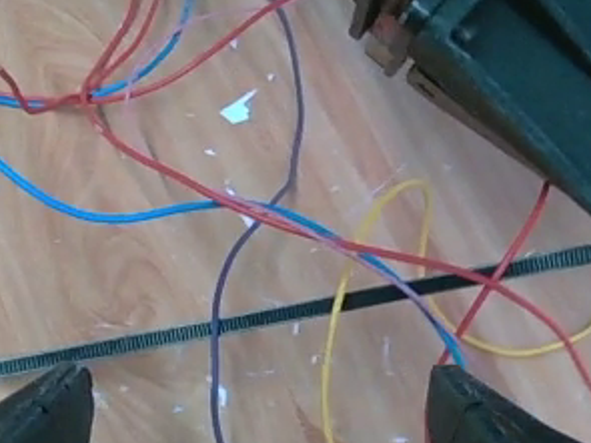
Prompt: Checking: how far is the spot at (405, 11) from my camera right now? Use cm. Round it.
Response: Approx. 17cm

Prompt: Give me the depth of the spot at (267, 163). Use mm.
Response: Approx. 264mm

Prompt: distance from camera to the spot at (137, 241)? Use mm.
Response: Approx. 235mm

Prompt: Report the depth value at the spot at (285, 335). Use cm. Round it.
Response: Approx. 24cm

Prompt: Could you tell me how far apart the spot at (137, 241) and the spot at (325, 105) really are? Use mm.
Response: Approx. 90mm

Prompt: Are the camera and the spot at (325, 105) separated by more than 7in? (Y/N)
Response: Y

